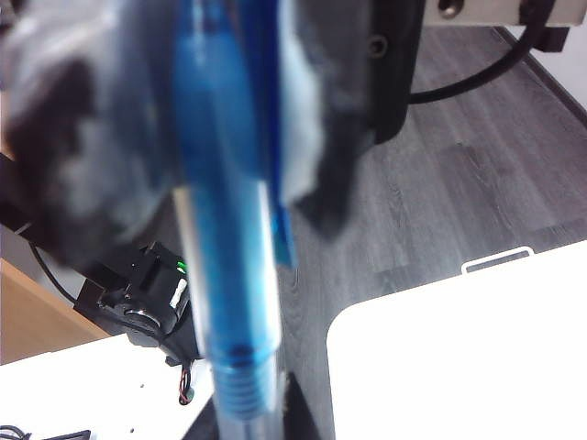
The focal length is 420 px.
Of pixel 515,114 and pixel 550,332, the one in front from the camera's view is pixel 550,332.
When pixel 438,398 and pixel 515,225 are compared by camera distance, the farther is pixel 515,225.
The distance between the lens and pixel 435,113 is 192 cm.
Pixel 454,60 appears at a camera distance of 220 cm.
